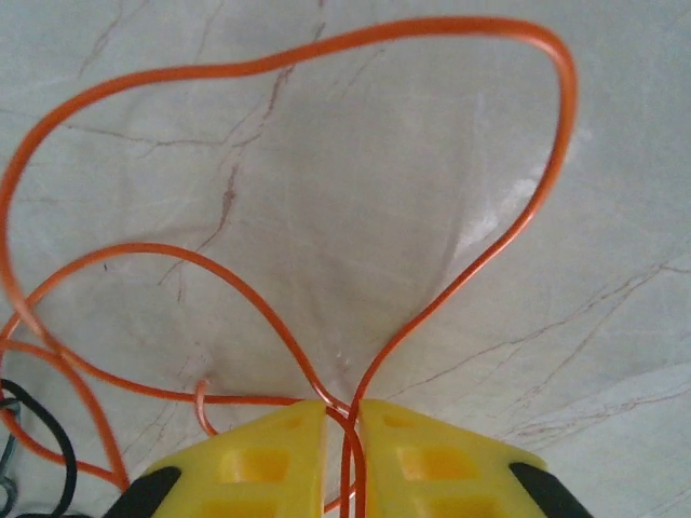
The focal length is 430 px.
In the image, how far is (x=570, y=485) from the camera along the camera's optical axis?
11.4 cm

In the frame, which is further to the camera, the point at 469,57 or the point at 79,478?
the point at 79,478

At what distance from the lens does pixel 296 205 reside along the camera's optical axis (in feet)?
0.260

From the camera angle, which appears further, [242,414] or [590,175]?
[242,414]

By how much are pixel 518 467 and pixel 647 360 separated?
0.057 m

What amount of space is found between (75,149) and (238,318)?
1.70 inches

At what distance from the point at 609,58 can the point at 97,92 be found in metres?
0.086

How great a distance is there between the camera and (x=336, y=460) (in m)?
0.108

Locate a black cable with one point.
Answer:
(69,458)

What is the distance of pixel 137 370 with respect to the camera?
0.094 meters

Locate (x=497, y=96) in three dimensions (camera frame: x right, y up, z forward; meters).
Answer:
(0.027, 0.028, 0.072)

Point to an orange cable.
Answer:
(324, 43)

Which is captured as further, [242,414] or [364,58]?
[242,414]

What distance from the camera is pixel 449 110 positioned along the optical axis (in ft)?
0.240

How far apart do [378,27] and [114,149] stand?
4.9cm

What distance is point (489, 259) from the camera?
0.279 feet

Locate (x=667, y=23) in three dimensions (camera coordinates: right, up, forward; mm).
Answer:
(53, 39, 68)

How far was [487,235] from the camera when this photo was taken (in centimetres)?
8.3

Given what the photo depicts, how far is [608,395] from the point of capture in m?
0.101
